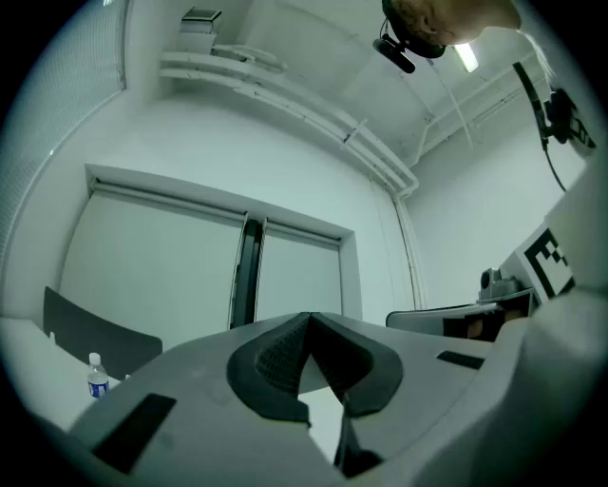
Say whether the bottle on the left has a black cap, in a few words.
No, it's white.

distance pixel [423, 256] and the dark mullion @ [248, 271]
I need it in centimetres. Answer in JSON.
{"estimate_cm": 208.1}

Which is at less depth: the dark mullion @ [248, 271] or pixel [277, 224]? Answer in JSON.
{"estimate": "dark mullion @ [248, 271]"}

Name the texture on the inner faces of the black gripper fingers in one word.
Ribbed

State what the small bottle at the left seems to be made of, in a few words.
Clear plastic

